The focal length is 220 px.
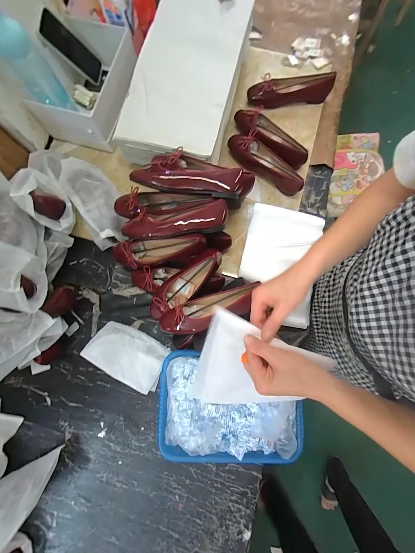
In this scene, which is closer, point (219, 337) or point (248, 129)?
point (219, 337)

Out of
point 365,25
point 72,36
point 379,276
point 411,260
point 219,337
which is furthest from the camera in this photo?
point 365,25

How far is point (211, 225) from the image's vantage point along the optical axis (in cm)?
54.7

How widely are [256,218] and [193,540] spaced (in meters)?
0.834

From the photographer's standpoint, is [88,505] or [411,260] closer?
[411,260]

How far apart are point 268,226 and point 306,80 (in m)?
0.475

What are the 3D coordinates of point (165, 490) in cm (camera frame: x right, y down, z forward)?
(-10.2, 53.8, 53.2)

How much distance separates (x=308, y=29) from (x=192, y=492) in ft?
4.845

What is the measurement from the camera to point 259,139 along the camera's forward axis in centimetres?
65.3

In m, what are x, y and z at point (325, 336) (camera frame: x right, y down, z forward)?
(0.275, 0.142, 0.484)

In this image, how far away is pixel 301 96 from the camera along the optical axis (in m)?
0.713

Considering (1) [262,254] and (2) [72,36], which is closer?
(1) [262,254]

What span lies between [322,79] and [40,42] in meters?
0.781

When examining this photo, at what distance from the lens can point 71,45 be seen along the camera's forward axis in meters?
0.694

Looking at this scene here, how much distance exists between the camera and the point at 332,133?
0.700 metres

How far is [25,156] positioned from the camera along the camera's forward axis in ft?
2.298

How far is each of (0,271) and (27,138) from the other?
1.433ft

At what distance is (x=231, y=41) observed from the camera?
68.8 centimetres

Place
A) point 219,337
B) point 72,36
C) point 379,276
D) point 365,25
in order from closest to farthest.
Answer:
point 379,276 → point 219,337 → point 72,36 → point 365,25

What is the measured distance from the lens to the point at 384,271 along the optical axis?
241 mm

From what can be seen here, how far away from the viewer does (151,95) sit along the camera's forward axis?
0.642m

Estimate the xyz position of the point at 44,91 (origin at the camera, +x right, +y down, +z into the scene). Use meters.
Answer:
(-0.410, -0.468, 0.629)

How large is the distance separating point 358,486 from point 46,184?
5.462 feet
